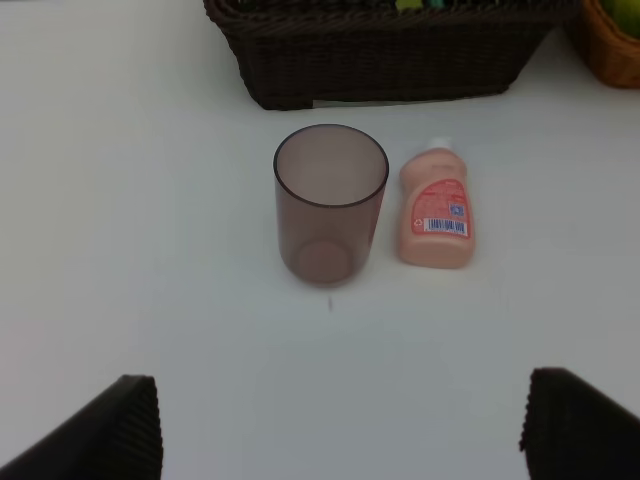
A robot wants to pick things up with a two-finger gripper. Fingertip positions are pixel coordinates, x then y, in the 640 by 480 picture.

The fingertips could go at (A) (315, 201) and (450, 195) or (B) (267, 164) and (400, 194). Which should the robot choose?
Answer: B

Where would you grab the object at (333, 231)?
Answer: [[256, 198], [397, 210]]

